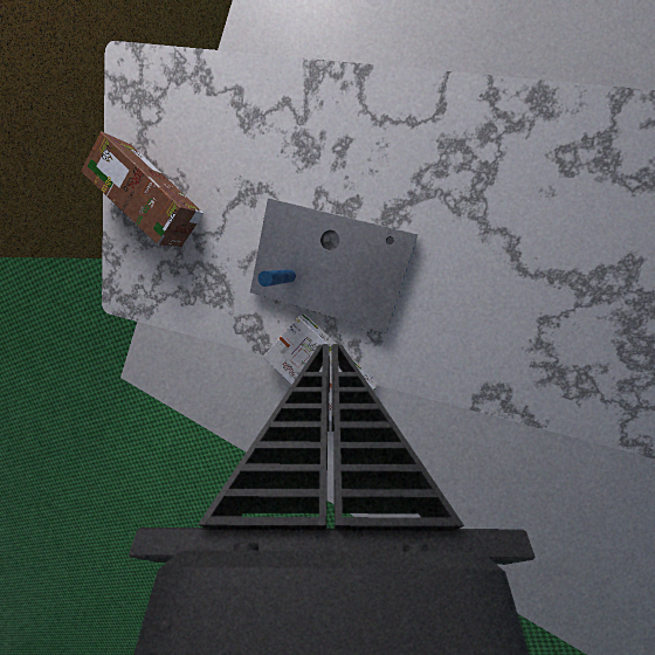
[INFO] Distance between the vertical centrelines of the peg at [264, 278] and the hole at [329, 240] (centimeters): 4.8 cm
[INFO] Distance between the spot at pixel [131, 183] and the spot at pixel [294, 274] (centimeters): 16.1 cm
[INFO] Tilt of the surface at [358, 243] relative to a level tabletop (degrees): 0 degrees
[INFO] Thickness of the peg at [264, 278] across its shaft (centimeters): 1.1 cm
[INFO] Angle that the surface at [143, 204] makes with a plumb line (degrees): 90 degrees
